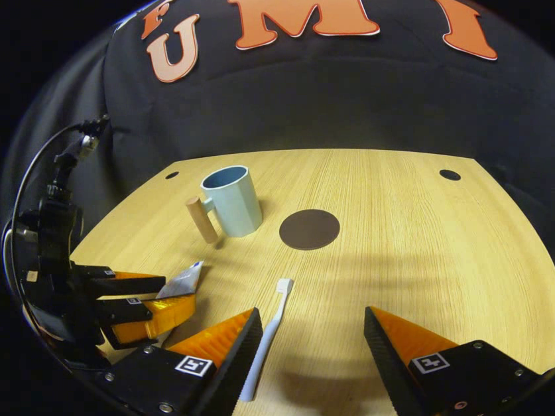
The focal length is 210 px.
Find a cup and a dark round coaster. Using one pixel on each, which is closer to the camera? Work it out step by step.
Cup: pixel (231, 201), depth ≈ 26.2 cm
Dark round coaster: pixel (311, 224), depth ≈ 29.6 cm
Comparison: 26.2 < 29.6
Closer to the camera: cup
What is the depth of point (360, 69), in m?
0.32
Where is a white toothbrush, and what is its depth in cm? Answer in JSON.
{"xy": [284, 284], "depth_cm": 21.8}
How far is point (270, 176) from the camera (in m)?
0.43
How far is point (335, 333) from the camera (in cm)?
17.2
